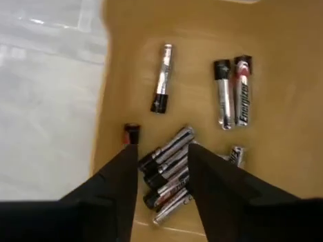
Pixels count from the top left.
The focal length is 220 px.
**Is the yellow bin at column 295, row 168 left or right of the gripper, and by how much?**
0.068 m right, more or less.

